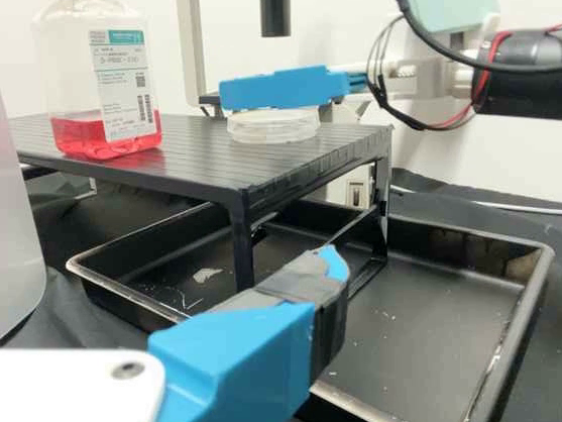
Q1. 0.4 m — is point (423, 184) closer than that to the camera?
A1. no

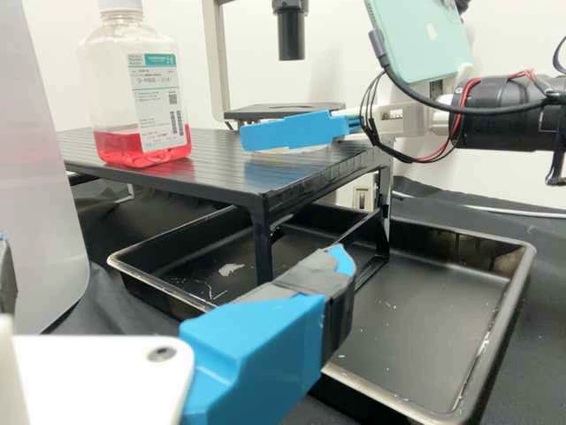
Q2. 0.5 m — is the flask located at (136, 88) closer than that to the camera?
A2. yes

